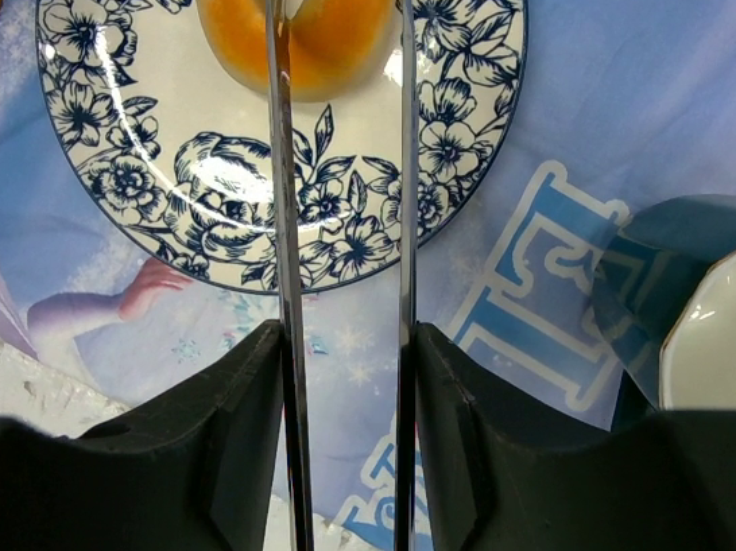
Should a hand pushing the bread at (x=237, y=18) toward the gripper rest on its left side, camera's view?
Yes.
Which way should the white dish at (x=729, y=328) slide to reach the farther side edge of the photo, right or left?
Left.
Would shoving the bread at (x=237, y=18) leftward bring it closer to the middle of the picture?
No.
